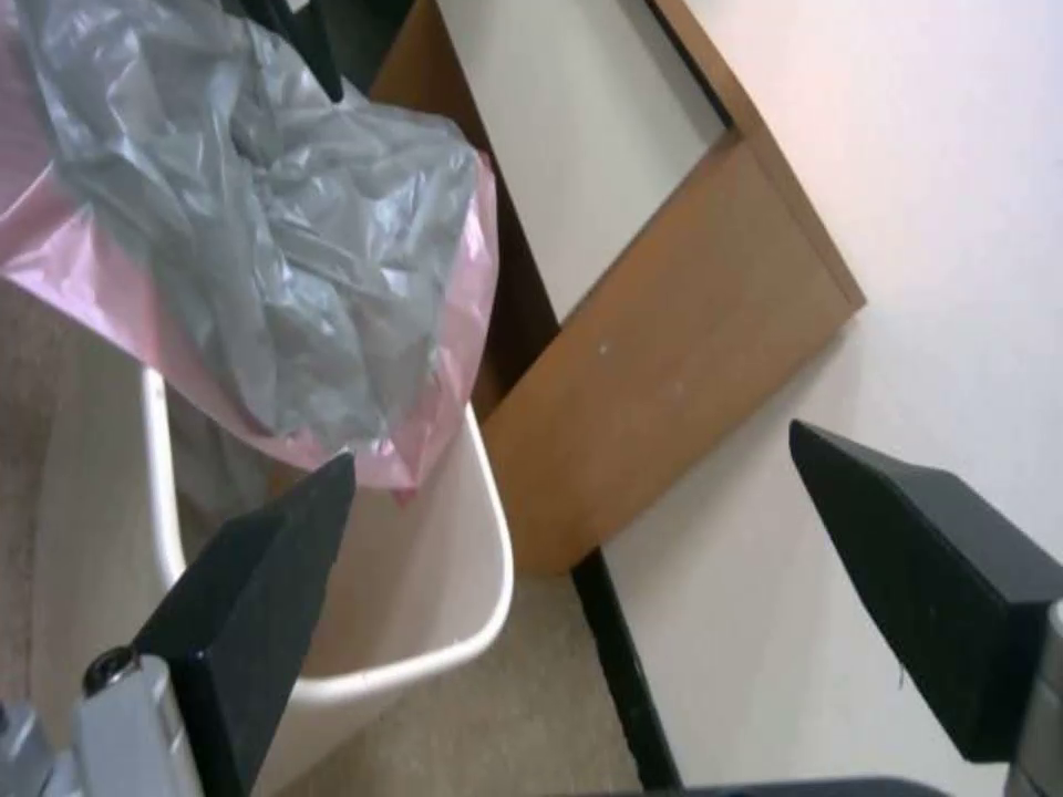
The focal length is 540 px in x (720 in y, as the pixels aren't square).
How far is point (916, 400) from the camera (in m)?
0.512
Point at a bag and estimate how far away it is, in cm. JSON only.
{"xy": [255, 242], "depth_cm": 21.6}
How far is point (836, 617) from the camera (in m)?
0.540
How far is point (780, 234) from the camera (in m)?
0.396
